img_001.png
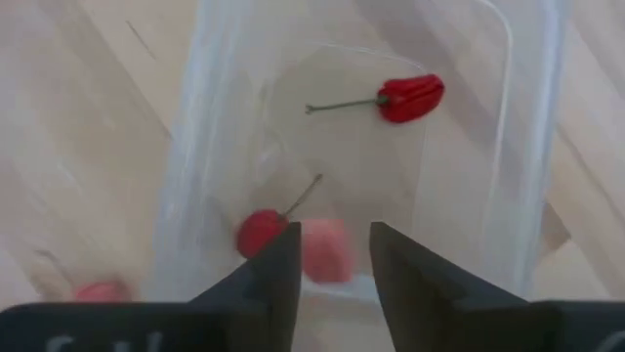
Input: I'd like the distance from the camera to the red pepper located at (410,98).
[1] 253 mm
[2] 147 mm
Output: 2
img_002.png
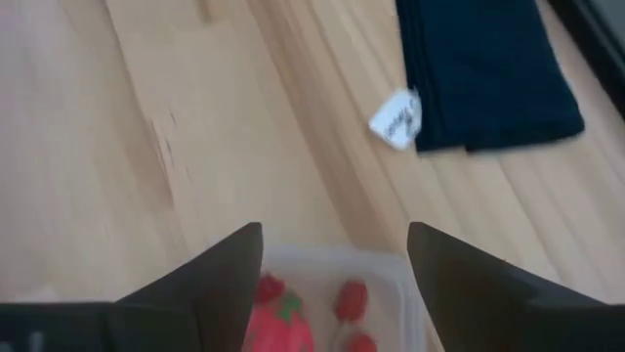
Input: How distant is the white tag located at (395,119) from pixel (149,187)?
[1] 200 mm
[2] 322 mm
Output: 1
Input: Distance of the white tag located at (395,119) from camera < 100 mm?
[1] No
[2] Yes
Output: 1
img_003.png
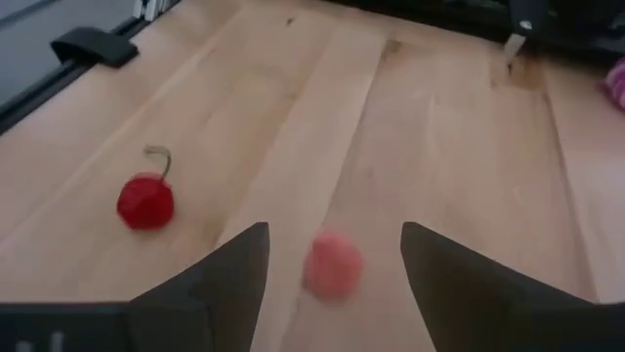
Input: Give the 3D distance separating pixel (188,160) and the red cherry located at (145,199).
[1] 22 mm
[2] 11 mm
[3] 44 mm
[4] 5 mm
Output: 3
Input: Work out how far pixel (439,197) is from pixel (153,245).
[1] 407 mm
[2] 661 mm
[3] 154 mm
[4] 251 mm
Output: 3
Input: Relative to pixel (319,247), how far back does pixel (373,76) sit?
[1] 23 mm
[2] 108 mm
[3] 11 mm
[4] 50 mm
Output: 2
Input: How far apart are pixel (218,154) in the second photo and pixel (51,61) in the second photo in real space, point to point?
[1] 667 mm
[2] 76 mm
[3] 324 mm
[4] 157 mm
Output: 4
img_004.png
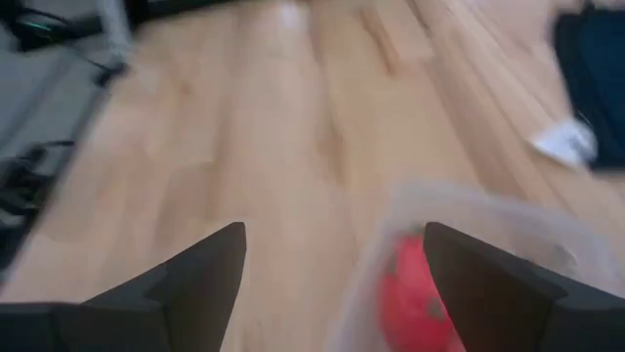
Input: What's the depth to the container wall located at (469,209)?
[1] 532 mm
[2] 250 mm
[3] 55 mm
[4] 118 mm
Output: 2
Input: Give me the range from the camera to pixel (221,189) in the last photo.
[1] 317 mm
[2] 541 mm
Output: 1
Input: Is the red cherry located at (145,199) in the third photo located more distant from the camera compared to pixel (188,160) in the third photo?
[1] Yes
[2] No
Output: 2
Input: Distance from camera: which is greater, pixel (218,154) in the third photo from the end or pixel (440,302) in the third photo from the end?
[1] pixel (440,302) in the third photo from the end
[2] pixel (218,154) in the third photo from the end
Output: 2
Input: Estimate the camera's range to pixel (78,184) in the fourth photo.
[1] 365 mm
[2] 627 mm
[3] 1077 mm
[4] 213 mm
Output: 1
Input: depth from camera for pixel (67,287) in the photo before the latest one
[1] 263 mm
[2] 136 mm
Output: 2
